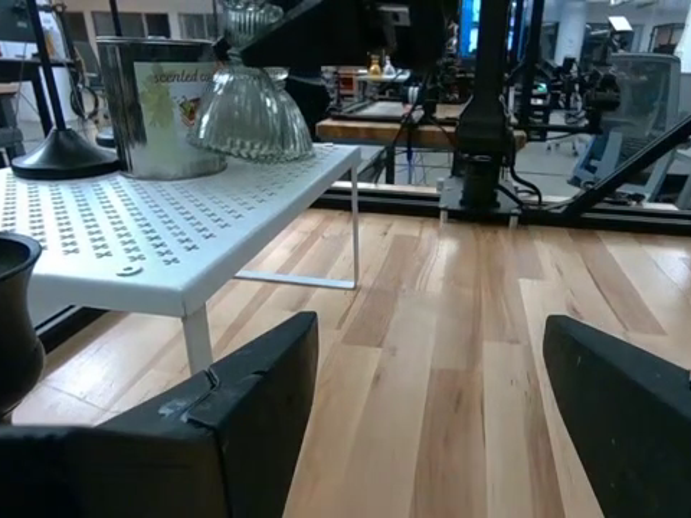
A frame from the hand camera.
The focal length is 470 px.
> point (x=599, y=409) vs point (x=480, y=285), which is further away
point (x=480, y=285)
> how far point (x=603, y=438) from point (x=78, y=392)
~14.7 inches
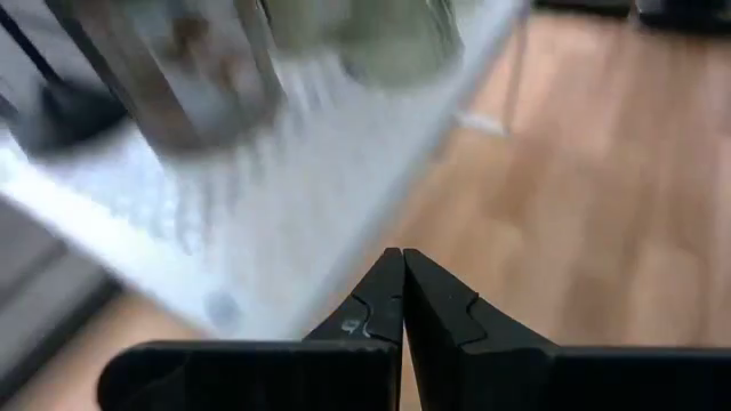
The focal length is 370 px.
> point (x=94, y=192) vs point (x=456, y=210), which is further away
point (x=456, y=210)
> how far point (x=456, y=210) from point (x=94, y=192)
~10.9 inches
